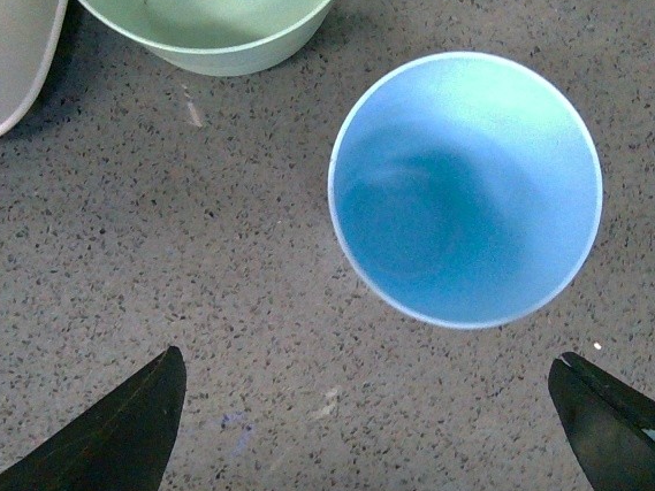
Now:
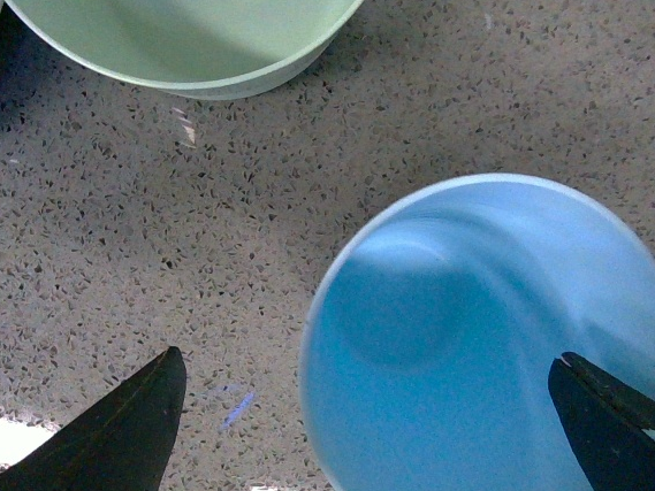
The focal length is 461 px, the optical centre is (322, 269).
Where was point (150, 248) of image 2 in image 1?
[194, 203]
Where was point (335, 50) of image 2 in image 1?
[326, 28]
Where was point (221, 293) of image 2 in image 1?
[257, 233]
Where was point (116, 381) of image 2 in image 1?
[177, 317]
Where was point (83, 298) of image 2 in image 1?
[142, 250]
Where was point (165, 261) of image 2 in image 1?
[207, 212]
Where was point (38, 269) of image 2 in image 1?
[102, 231]
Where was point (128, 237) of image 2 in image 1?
[175, 196]
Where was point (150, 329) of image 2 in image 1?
[201, 269]
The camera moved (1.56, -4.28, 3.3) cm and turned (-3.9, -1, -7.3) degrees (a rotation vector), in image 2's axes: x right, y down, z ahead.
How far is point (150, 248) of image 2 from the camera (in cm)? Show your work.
Same point in image 1: (194, 203)
Lens distortion: small
Corrected for the turn = (194, 203) rotated by (3.9, 1, 7.3) degrees = (212, 156)
Parallax in y = 156 − 248 = -92 px
Pixels from centre = 156 − 269 = -113 px
Depth = (focal length × move down − pixels from centre × move ahead) ÷ parallax = (461 × (-4.28) − (-113) × 3.3) ÷ (-92) = (-1973.08 − (-372.9)) ÷ (-92) = -1600.18 ÷ (-92) = 17.4 cm
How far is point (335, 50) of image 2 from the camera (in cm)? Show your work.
Same point in image 1: (326, 28)
Lens distortion: small
Corrected for the turn = (326, 28) rotated by (3.9, 1, 7.3) degrees = (368, -11)
Parallax in y = -11 − 50 = -61 px
Pixels from centre = -11 − 269 = -280 px
Depth = (focal length × move down − pixels from centre × move ahead) ÷ parallax = (461 × (-4.28) − (-280) × 3.3) ÷ (-61) = (-1973.08 − (-924)) ÷ (-61) = -1049.08 ÷ (-61) = 17.2 cm
